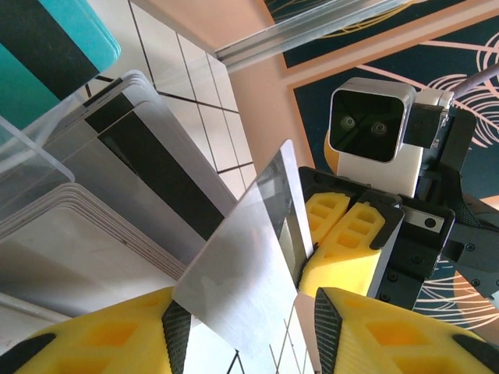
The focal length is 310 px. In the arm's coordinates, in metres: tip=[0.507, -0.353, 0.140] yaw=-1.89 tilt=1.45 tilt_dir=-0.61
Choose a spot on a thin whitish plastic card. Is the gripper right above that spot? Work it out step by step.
Thin whitish plastic card: pixel (235, 273)
Spot straight below the gripper: (239, 303)
Gap right in the image ≈ -0.012 m
Gap up in the image ≈ 0.004 m
Image right, in the arm's axes = (cos(yaw), sin(yaw)) = (cos(-1.89), sin(-1.89)) = (-0.314, -0.949)
Image up, in the arm's axes = (-sin(yaw), cos(yaw)) = (0.949, -0.314)
Move = gap right × image right + gap up × image up = -0.012 × (-0.314, -0.949) + 0.004 × (0.949, -0.314) = (0.008, 0.010) m
Goal = tip + move = (0.507, -0.353) + (0.008, 0.010) = (0.515, -0.343) m
Length of the move = √(0.008² + 0.010²) = 0.013 m
Lined up (within 0.02 m)? 0.013 < 0.02, so yes
